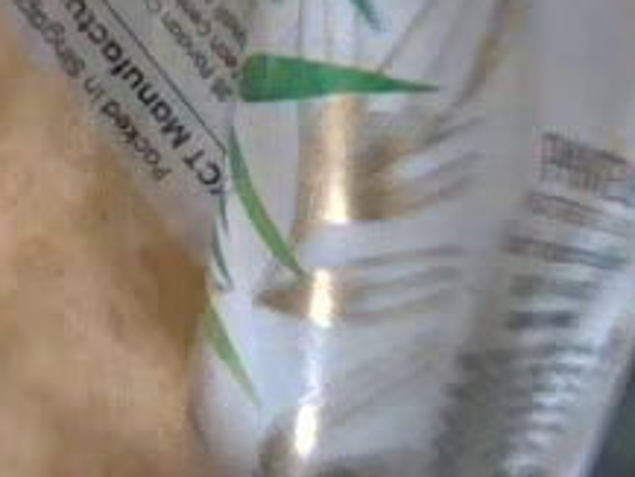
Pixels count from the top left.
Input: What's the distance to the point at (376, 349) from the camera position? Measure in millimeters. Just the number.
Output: 76
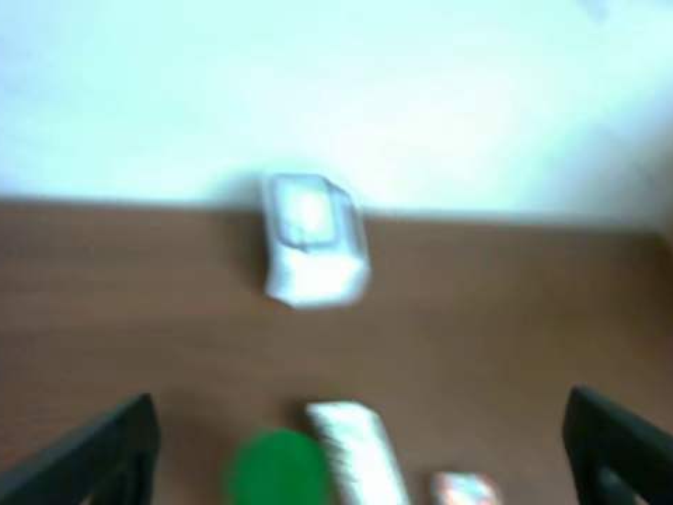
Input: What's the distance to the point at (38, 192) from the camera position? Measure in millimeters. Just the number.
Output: 481
